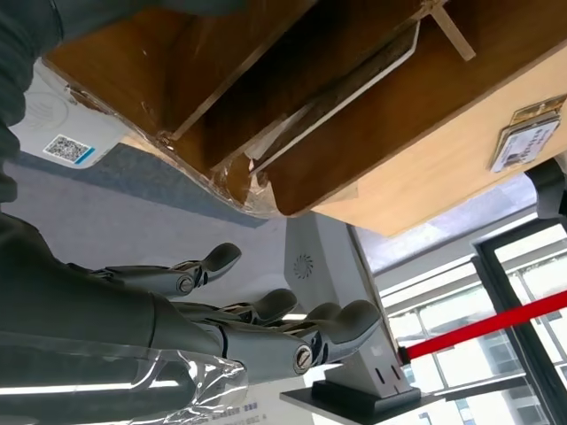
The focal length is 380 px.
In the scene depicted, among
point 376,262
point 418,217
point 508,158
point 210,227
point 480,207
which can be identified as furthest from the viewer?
point 376,262

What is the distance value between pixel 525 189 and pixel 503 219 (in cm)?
48.6

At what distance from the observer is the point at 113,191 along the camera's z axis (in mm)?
1563

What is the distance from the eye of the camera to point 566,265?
3092 mm

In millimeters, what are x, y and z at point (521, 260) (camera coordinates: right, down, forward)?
(2010, 410, 3247)

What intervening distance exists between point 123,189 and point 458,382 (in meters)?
3.169

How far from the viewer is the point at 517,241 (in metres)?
3.164

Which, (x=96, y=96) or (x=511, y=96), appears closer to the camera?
(x=96, y=96)

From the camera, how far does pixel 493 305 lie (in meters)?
3.179

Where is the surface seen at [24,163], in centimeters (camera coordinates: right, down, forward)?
(-90.2, -17.1, 129.8)

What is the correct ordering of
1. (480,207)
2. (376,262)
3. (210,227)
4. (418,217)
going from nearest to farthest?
1. (418,217)
2. (210,227)
3. (480,207)
4. (376,262)

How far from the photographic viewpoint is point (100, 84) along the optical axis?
0.476 feet

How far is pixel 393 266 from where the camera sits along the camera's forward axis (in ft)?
11.582

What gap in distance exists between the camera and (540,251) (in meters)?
3.211

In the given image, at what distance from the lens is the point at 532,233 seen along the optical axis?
3074 mm

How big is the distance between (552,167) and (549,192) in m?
0.054

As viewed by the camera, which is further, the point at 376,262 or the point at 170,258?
the point at 376,262

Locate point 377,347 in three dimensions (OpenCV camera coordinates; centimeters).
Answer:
(30.5, 43.9, 123.6)

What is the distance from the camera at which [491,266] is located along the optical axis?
3.207 m

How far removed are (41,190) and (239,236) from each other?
1052 millimetres

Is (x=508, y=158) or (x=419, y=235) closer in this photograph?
(x=508, y=158)

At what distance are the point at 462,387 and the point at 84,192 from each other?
328.1 centimetres
